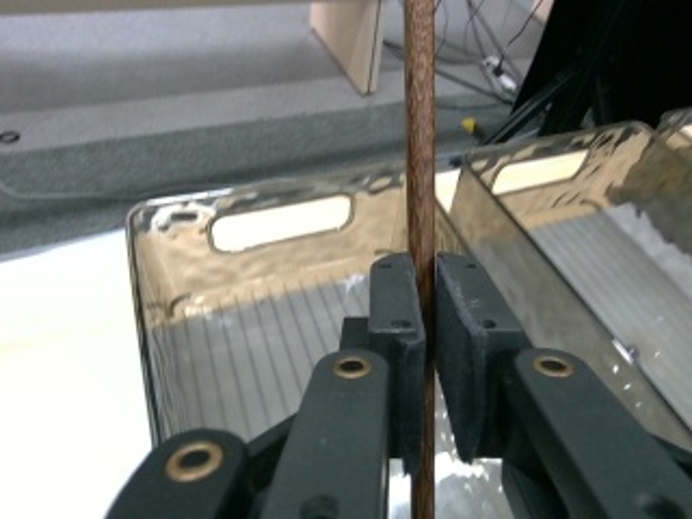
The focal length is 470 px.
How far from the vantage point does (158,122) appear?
1.54 m

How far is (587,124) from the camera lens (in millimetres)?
1367

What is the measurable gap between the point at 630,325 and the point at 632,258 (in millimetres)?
66

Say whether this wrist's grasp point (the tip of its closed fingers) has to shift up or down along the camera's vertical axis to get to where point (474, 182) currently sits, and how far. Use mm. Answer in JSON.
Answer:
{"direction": "up", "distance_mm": 53}

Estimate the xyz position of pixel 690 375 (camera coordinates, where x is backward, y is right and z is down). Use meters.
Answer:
(-0.274, 0.215, 0.072)

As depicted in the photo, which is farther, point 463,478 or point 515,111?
point 515,111

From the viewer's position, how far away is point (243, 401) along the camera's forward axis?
0.25m

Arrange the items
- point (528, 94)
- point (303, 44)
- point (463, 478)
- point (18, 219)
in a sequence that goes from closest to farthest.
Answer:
1. point (463, 478)
2. point (18, 219)
3. point (528, 94)
4. point (303, 44)

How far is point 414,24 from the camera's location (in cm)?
9.2

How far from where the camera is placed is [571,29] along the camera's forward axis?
1.26 metres

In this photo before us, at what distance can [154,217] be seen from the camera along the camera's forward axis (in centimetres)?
24.3

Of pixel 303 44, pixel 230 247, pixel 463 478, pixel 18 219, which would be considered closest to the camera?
pixel 463 478

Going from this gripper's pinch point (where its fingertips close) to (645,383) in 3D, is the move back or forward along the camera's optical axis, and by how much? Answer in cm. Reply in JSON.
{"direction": "forward", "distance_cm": 7.4}

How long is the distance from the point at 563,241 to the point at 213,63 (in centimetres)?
176.0

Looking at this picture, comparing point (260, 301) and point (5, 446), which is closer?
point (5, 446)

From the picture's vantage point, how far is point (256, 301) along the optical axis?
29.3 centimetres

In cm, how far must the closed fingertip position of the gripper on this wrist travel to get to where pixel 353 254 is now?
20.5

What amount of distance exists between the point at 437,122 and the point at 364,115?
25.8cm

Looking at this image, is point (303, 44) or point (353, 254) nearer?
point (353, 254)

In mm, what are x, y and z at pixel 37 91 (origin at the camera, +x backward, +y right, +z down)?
(-1601, -996, -545)

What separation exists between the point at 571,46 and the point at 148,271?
141.8cm

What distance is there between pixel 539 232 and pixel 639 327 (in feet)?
0.32

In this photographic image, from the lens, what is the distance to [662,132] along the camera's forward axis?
34.0cm

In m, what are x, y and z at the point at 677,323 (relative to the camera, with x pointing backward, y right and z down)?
(-0.299, 0.225, 0.043)

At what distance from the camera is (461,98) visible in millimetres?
1730

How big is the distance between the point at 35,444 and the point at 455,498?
203 mm

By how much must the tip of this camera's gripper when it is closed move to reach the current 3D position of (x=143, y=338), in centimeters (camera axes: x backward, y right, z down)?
(-7.3, -9.6, 2.3)
